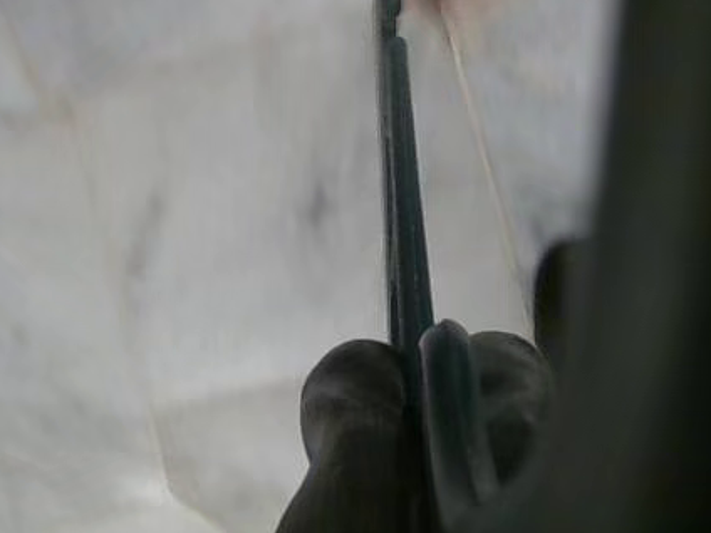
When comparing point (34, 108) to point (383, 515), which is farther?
point (34, 108)

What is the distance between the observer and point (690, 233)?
0.07m

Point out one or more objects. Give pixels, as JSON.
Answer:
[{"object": "thin dark hanger", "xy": [396, 237]}]

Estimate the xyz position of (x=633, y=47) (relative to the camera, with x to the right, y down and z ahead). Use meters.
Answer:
(0.038, -0.030, 0.094)

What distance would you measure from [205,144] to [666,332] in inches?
22.46

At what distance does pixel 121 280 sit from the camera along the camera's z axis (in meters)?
0.63

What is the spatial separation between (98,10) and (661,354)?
0.65 m

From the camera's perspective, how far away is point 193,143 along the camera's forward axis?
60.9cm

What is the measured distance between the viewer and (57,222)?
2.097 ft

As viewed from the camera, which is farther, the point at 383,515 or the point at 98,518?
the point at 98,518

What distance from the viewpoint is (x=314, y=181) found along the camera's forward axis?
598mm

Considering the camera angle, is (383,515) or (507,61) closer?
(383,515)

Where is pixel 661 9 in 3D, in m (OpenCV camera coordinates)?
(0.037, -0.031, 0.083)

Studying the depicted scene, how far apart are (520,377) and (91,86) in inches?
24.11

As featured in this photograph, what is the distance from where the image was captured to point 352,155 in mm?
590

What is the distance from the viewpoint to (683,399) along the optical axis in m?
0.07

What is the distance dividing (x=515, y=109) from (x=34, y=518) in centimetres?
57.8

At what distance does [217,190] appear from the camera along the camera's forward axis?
0.61 m
